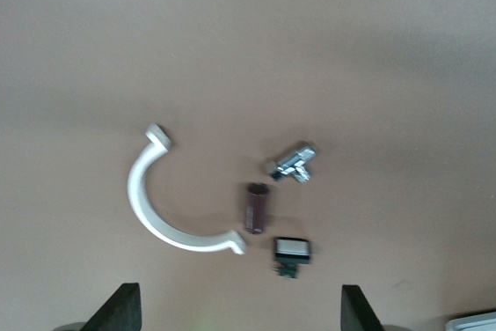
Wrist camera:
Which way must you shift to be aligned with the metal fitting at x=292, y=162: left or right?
right
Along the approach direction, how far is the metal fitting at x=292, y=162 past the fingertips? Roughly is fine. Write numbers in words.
twenty-four centimetres
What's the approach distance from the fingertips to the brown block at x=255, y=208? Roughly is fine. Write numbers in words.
twenty-six centimetres
